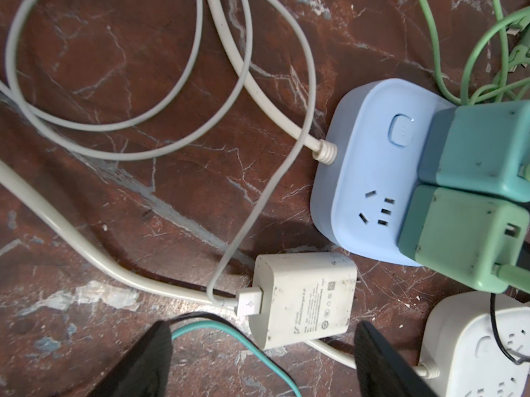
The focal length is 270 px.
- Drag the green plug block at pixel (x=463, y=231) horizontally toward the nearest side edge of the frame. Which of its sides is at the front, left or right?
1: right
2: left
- 1
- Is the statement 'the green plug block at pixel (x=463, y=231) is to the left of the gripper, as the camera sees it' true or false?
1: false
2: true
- 1
